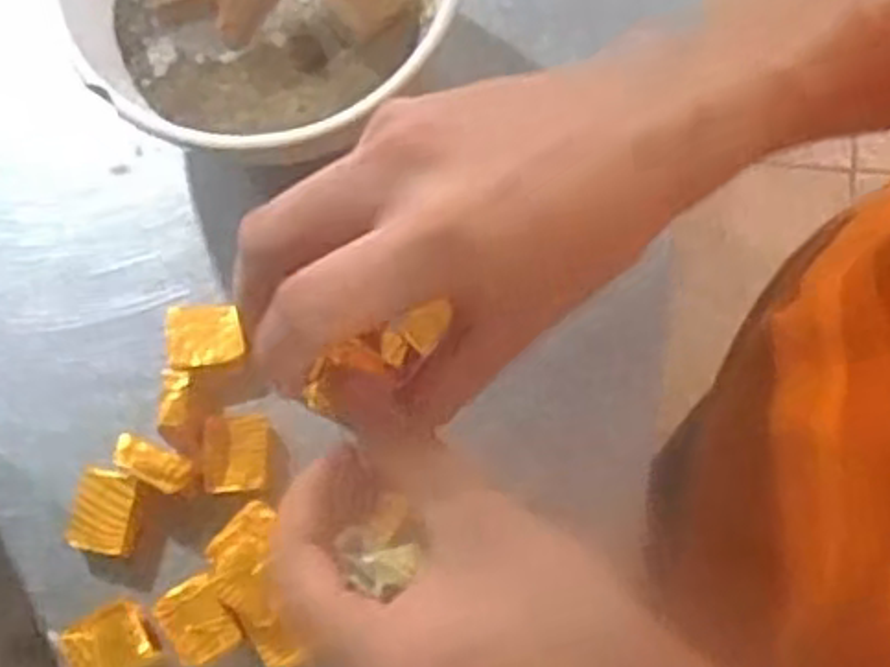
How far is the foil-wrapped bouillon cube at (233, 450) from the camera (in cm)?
41.5
